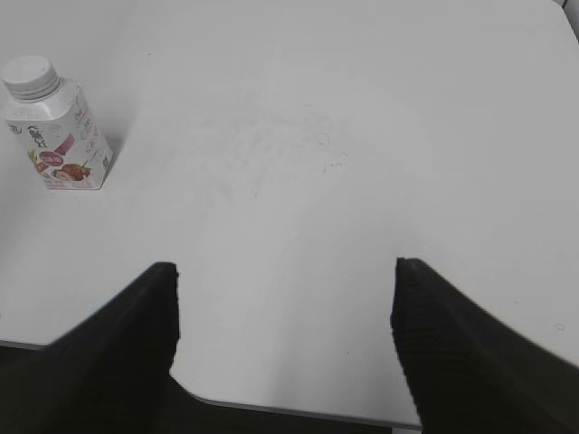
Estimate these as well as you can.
> Given the gripper's current pointing direction, how far ahead of the fingertips is the cap near (31, 77)?
a: 4.5 centimetres
b: 27.2 centimetres
c: 8.2 centimetres
d: 14.9 centimetres
b
> To line the hand up with the cap near (31, 77), how far left or right, and how far up or down?
a: 19.9 centimetres left and 1.5 centimetres up
b: 19.9 centimetres right and 1.5 centimetres up
a
